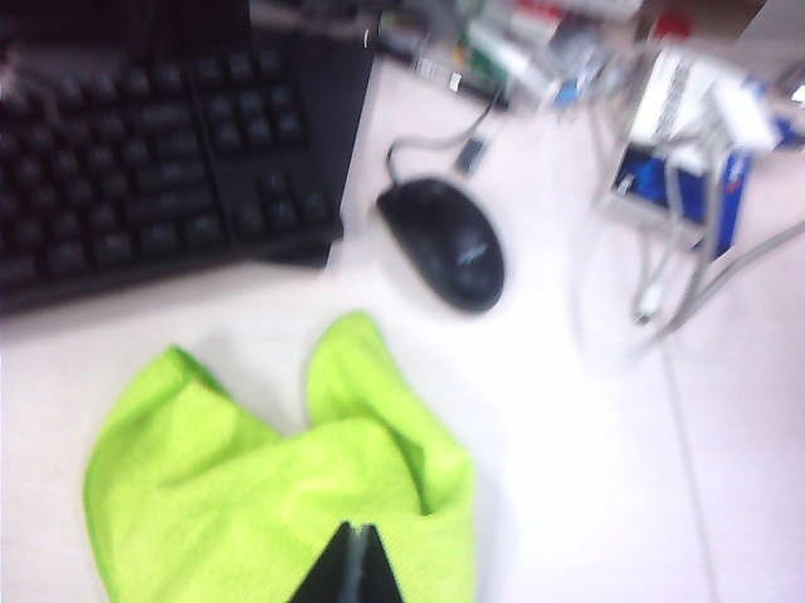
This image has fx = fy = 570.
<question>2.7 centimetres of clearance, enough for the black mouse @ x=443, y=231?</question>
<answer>no</answer>
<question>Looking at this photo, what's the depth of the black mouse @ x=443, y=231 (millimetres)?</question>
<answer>The estimated depth of the black mouse @ x=443, y=231 from the camera is 364 millimetres.</answer>
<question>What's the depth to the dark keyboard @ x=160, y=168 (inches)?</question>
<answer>The depth of the dark keyboard @ x=160, y=168 is 13.2 inches.</answer>
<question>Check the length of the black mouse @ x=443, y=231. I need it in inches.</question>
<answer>Judging from the image, the black mouse @ x=443, y=231 is about 4.0 inches long.</answer>
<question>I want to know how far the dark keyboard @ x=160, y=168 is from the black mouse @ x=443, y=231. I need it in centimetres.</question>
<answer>As the crow flies, the dark keyboard @ x=160, y=168 to the black mouse @ x=443, y=231 is 17.3 centimetres.</answer>
